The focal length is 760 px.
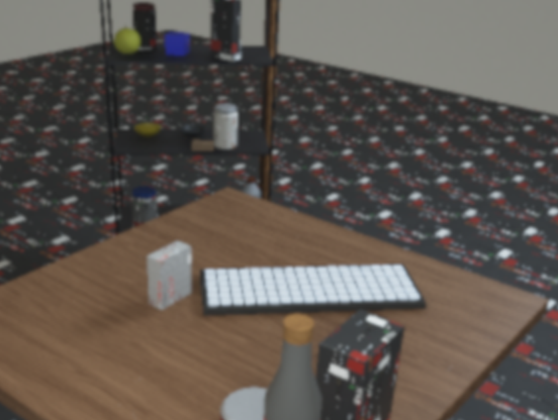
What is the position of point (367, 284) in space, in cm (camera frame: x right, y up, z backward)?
(14.6, -12.4, -125.1)

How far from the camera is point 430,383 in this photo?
3.385 feet

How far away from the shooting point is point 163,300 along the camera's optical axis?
3.833 feet

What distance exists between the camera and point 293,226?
1.474 meters

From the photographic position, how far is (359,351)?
82.4 centimetres

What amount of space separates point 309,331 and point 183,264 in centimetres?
49.6

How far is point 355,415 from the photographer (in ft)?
2.752

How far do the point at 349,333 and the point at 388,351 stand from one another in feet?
0.165

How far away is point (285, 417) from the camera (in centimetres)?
74.5

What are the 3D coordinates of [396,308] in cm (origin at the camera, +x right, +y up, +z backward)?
(18.9, -15.8, -120.3)

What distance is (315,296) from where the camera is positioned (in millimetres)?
1202

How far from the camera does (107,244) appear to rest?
136.8 centimetres

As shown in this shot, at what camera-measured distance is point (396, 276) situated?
1.281 meters

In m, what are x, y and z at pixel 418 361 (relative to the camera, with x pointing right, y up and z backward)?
(0.202, -0.219, -1.078)
